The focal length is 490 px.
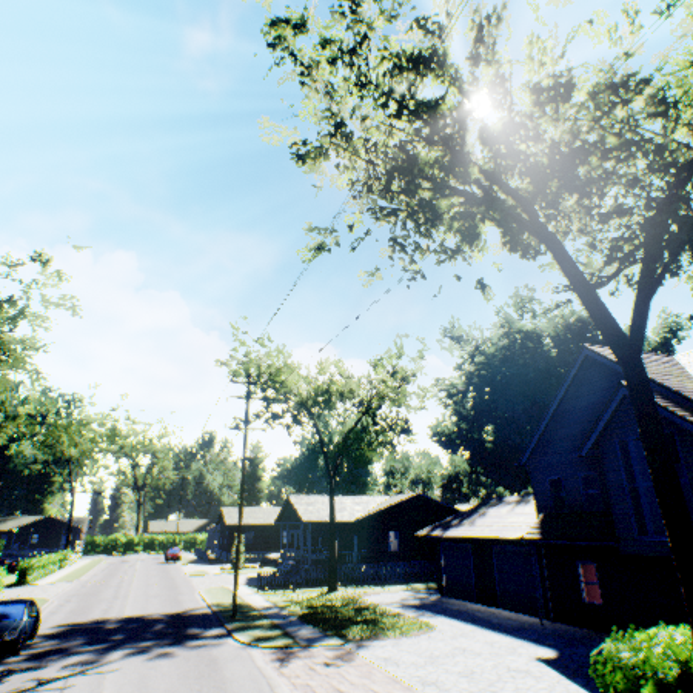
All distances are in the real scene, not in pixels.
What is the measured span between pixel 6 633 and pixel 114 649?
3.67 meters

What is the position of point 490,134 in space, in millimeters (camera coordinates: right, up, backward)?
(2690, 3951, -8926)

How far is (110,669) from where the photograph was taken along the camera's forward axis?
16.6 meters

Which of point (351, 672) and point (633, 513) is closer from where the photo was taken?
point (351, 672)

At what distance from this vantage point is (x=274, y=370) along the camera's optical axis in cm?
3789

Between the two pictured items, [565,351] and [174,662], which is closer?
[174,662]

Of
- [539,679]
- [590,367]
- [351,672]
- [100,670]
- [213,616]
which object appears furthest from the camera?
[213,616]

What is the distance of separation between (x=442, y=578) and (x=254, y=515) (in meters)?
43.2

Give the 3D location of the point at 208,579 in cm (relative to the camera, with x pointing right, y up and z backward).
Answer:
(-1141, -1936, -4237)

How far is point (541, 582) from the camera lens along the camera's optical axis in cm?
2317

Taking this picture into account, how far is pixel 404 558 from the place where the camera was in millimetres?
43270

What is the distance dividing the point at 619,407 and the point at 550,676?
9425 millimetres

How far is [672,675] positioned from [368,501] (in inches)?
1606

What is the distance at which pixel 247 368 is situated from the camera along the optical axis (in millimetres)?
35202

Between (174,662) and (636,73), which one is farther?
(174,662)

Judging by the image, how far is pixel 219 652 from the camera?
60.1ft

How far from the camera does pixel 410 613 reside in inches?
985

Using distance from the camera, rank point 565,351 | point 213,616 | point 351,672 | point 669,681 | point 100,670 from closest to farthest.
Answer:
point 669,681 < point 351,672 < point 100,670 < point 213,616 < point 565,351

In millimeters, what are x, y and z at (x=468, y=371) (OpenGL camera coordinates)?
(14265, -2855, -56885)

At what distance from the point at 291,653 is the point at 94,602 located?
65.2 feet

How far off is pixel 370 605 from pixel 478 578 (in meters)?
6.12

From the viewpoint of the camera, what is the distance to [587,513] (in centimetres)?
2088

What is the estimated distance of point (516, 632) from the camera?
66.8 ft
